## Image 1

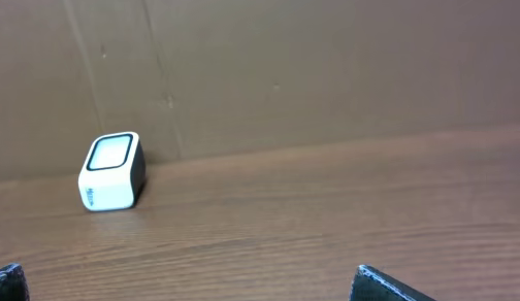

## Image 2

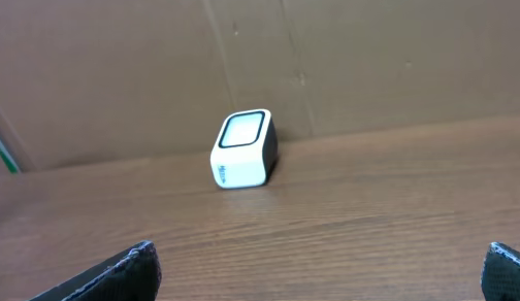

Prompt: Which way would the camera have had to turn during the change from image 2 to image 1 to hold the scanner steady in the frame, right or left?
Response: left

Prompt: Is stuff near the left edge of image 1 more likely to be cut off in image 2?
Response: no

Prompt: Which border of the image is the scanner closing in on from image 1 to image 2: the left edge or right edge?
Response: right edge

